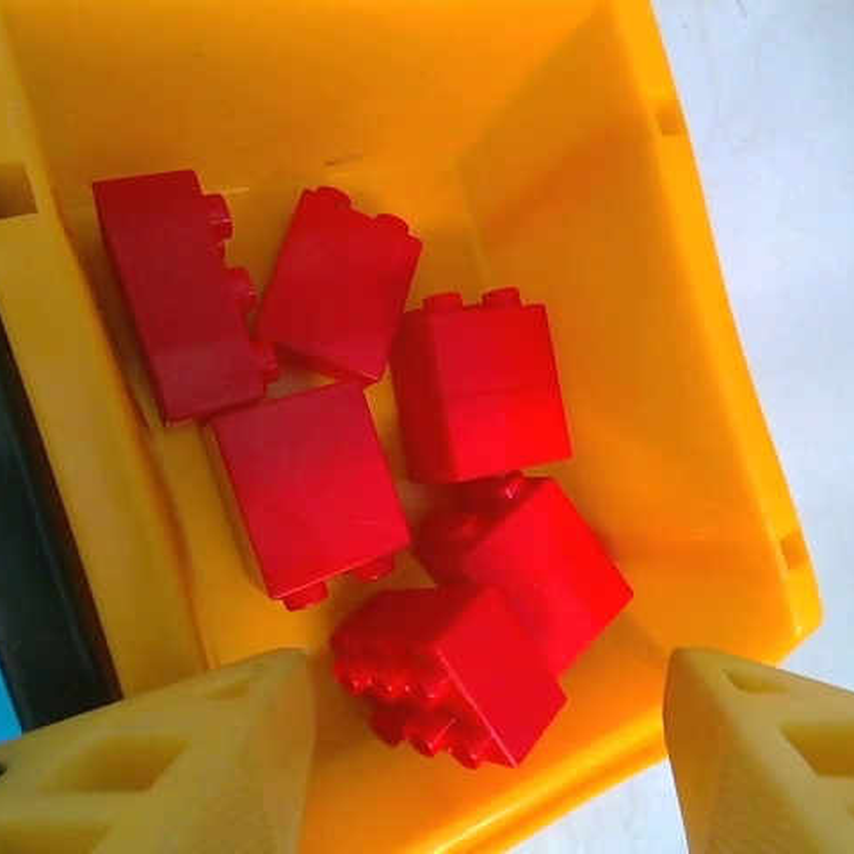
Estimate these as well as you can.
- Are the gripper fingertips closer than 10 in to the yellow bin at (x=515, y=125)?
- Yes
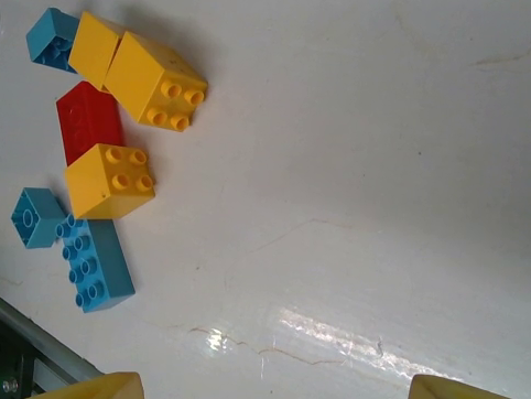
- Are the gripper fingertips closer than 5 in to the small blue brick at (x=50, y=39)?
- No
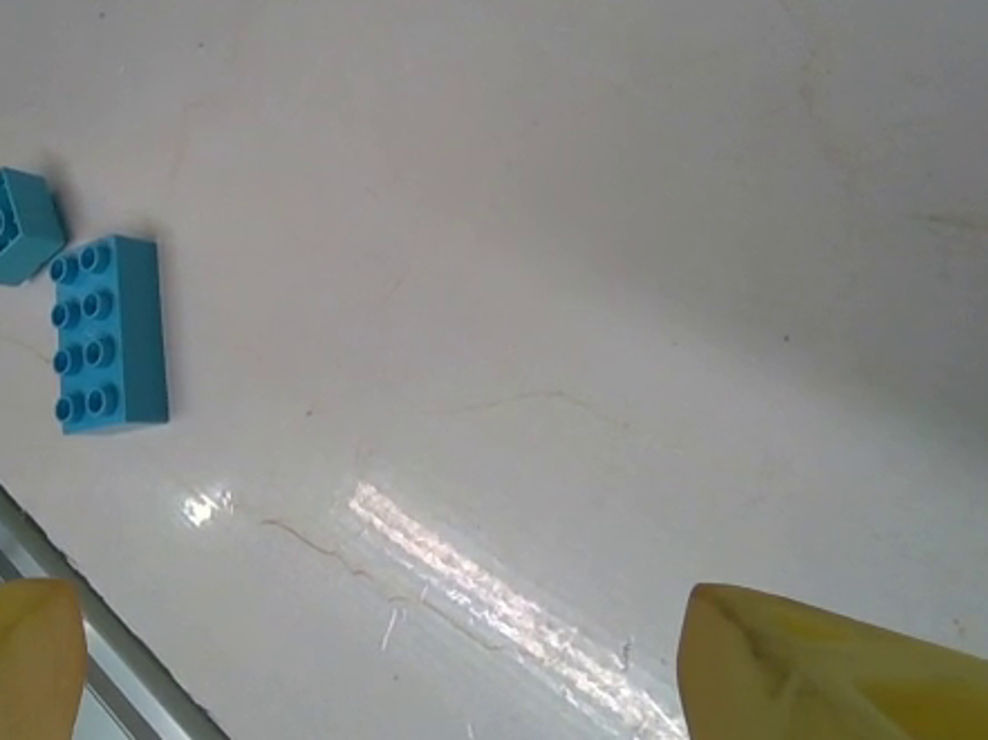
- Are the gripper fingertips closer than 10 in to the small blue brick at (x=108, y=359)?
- Yes
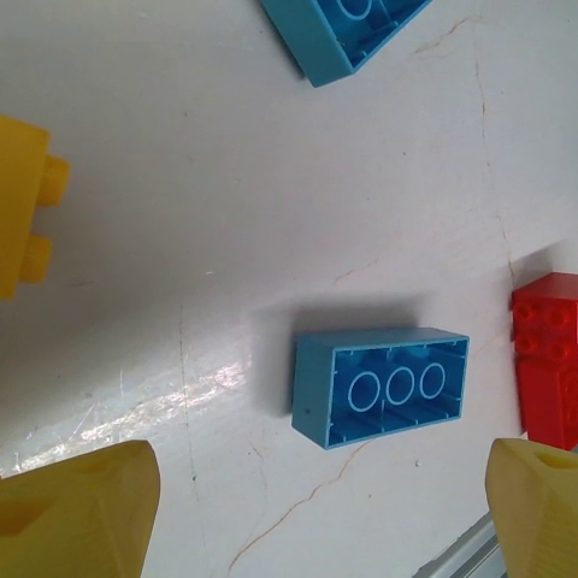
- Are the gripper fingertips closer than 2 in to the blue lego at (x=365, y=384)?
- No
